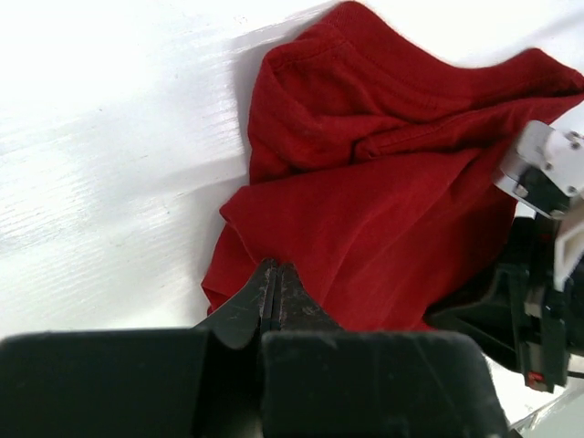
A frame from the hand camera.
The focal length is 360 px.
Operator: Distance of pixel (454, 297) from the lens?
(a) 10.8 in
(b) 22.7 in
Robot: a
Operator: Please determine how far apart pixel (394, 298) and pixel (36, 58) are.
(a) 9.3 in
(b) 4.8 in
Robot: a
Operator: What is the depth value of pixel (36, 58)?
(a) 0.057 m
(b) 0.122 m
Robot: b
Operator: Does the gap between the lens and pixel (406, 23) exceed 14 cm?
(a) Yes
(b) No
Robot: a
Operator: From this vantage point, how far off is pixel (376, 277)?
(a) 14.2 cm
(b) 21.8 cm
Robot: b
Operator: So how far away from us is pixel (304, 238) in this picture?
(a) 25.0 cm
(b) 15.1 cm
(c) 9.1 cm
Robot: b
